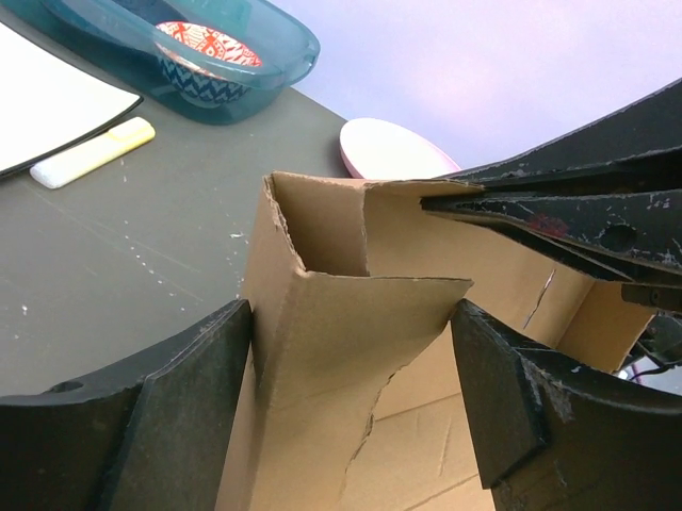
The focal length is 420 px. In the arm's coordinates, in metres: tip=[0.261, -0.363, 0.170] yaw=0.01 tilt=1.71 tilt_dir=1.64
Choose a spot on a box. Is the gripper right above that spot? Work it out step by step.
Box: pixel (352, 421)
Going straight down, the gripper lands at: (247, 469)
Offset right in the image ~ 0.016 m
Offset up in the image ~ -0.022 m (as if seen from straight overhead; perspective puts the point's pixel above the landing spot)
Image right, in the arm's axes = (cos(yaw), sin(yaw)) = (cos(0.01), sin(0.01)) = (1.000, 0.010)
Image up, in the arm's axes = (-sin(yaw), cos(yaw)) = (-0.010, 1.000)
Move = offset right * image right + offset up * image up = 0.016 * (1.000, 0.010) + (-0.022) * (-0.010, 1.000) = (0.016, -0.022) m
Goal = tip + move = (0.261, -0.363) + (0.016, -0.022) = (0.277, -0.385) m
Length of the move = sqrt(0.016**2 + (-0.022)**2) = 0.027 m
Lined up (within 0.02 m)? 0.027 >= 0.02, so no
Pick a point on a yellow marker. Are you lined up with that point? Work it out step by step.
Yellow marker: pixel (79, 160)
Going straight down, the gripper lands at: (247, 469)
Offset right in the image ~ -0.184 m
Offset up in the image ~ 0.201 m
Image right, in the arm's axes = (cos(yaw), sin(yaw)) = (cos(0.01), sin(0.01)) = (1.000, 0.010)
Image up, in the arm's axes = (-sin(yaw), cos(yaw)) = (-0.010, 1.000)
Move = offset right * image right + offset up * image up = -0.184 * (1.000, 0.010) + 0.201 * (-0.010, 1.000) = (-0.186, 0.199) m
Goal = tip + move = (0.261, -0.363) + (-0.186, 0.199) = (0.075, -0.164) m
Length of the move = sqrt((-0.186)**2 + 0.199**2) = 0.272 m
Lined up (within 0.02 m)? 0.272 >= 0.02, so no
